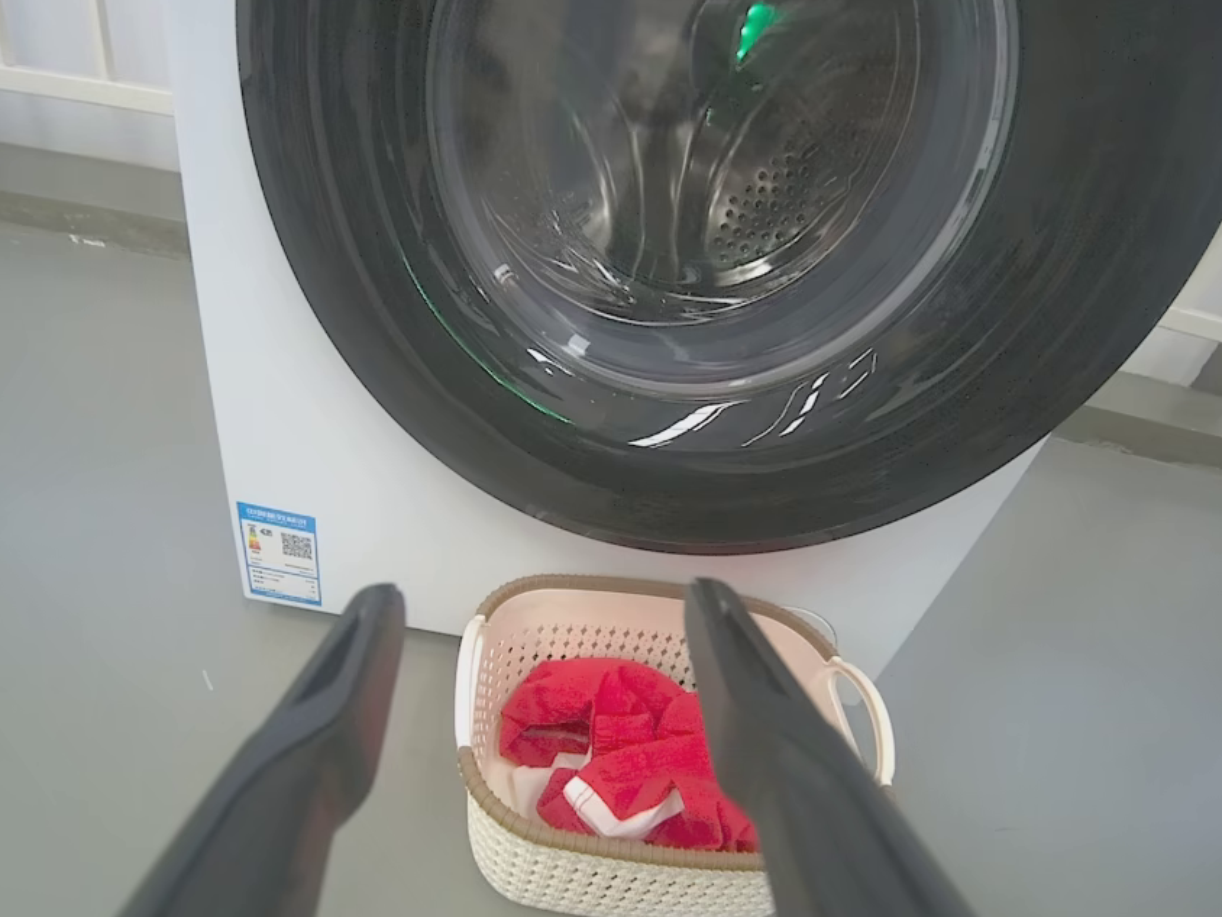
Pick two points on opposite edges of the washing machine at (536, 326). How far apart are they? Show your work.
Actual size ≈ 55.3 cm
Edge pixels: (203, 326), (1153, 326)
Apparent size = 1153 - 203 = 950 px
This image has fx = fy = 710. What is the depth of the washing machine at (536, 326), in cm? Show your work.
Depth = focal length * actual size / apparent size = 710 * 55.3 / 950 = 41.3 cm
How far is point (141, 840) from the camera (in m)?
0.477
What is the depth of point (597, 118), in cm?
42.0
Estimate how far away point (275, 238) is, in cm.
44.7
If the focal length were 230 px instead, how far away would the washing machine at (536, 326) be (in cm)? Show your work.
Depth = focal length * actual size / apparent size = 230 * 55.3 / 950 = 13.4 cm
